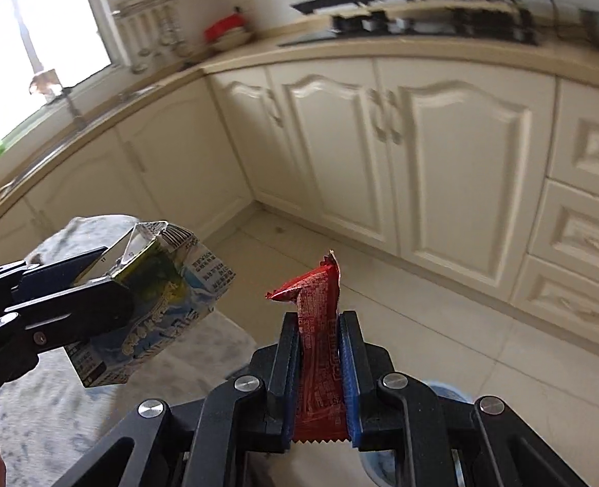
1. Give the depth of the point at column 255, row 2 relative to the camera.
137.5 cm
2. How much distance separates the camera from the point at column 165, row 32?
139.9 cm
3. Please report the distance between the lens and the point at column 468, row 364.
79.8 cm
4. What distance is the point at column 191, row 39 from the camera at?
151.5 cm
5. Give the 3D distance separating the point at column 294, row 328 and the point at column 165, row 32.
194.7 cm
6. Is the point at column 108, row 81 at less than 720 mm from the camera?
nope
